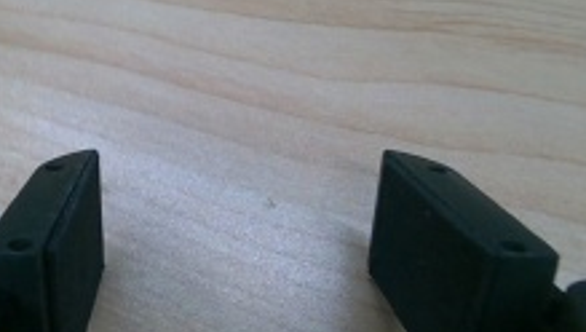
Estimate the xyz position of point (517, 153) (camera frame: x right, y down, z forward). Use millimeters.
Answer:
(46, -2, 131)

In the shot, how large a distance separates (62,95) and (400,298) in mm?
82

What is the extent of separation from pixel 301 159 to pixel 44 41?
0.067m

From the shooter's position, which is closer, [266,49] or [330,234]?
[330,234]

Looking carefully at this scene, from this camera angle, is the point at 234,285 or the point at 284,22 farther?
the point at 284,22

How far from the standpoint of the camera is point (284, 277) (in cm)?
11.0

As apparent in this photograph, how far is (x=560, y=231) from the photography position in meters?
0.123

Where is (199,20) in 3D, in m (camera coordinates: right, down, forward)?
(-0.023, -0.035, 0.139)

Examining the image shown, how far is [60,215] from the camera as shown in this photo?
0.072 meters

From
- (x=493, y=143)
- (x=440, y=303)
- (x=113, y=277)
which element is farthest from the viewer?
(x=493, y=143)

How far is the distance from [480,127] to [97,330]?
0.090m

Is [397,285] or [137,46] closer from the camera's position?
[397,285]

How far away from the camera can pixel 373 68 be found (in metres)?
0.138

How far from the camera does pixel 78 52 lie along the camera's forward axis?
0.427 feet

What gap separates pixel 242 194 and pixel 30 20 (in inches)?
2.71

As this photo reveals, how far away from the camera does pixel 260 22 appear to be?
14.1 cm

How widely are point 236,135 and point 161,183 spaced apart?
0.019 meters

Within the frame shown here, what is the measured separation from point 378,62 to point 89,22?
0.226 feet

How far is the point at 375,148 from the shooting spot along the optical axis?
127 mm

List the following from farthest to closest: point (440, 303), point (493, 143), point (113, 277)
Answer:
1. point (493, 143)
2. point (113, 277)
3. point (440, 303)

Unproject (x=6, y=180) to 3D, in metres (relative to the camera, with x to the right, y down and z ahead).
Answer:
(-0.059, 0.003, 0.112)

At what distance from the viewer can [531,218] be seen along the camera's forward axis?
124 mm

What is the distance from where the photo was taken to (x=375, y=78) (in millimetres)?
136
